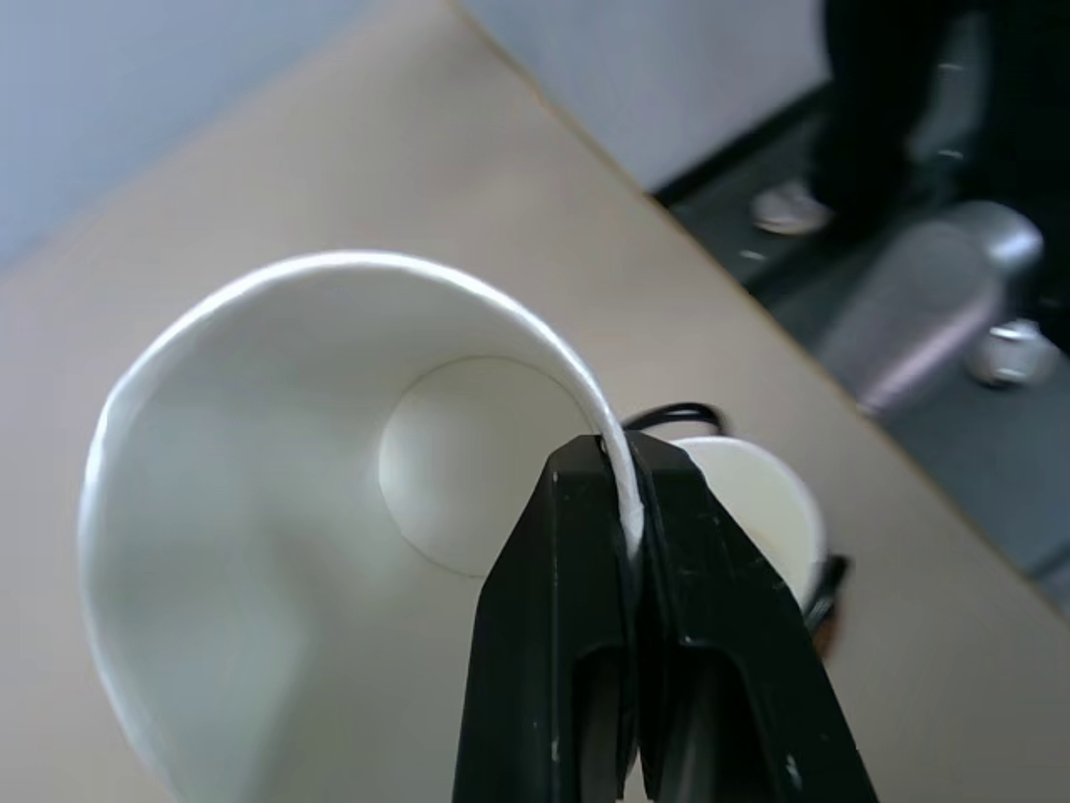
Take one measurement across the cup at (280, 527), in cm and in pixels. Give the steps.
True size ≈ 6.5 cm
Endpoints: (81, 527), (641, 527)
Size in the image = 641 − 81 = 560 px
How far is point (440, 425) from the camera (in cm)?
13.9
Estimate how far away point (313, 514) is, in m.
0.125
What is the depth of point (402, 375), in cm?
13.2
